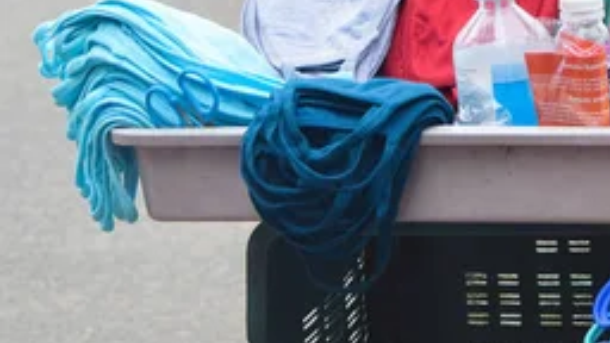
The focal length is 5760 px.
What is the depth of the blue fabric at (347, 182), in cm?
697.7
